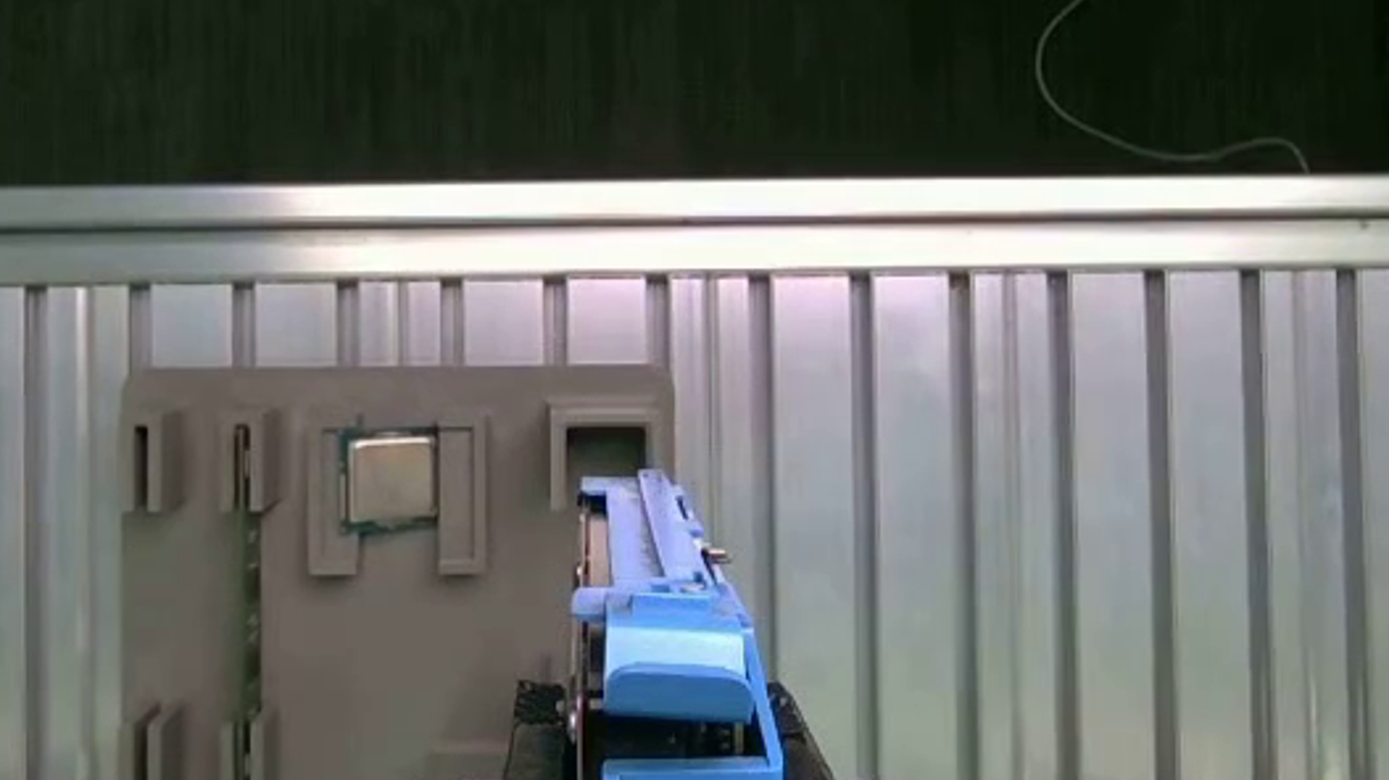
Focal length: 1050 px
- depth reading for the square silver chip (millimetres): 379
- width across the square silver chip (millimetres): 31
